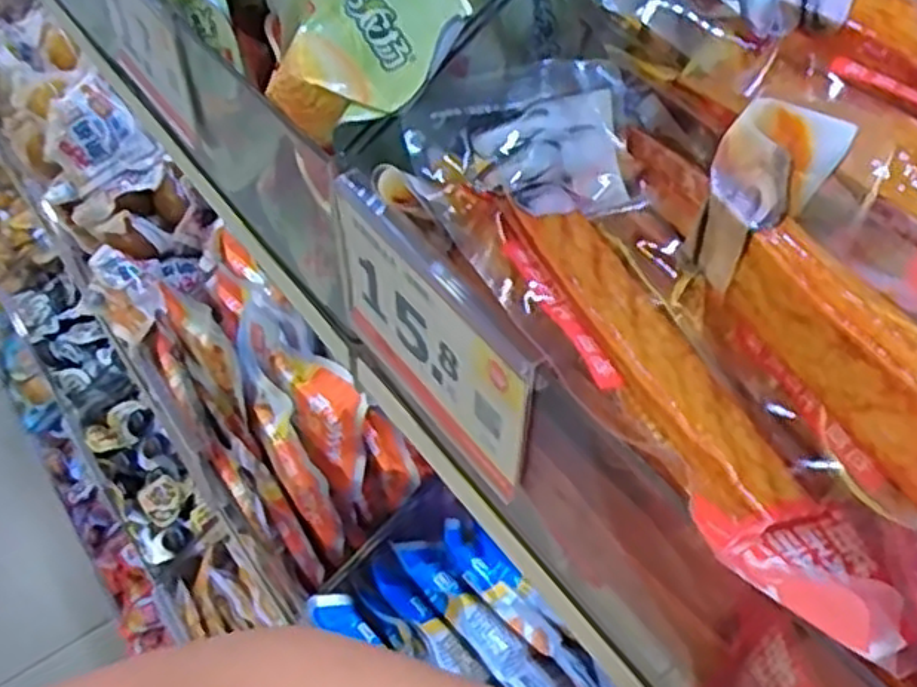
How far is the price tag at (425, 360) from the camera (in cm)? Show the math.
Edges: (339, 182), (507, 501)
Actual span ≈ 11.1 cm
Span in the image = sqrt((507 - 339)^2 + (501 - 182)^2) = 361 px
Focal length ≈ 880 px
Depth = focal length * actual span / span in the image = 880 * 11.1 / 361 = 27.1 cm
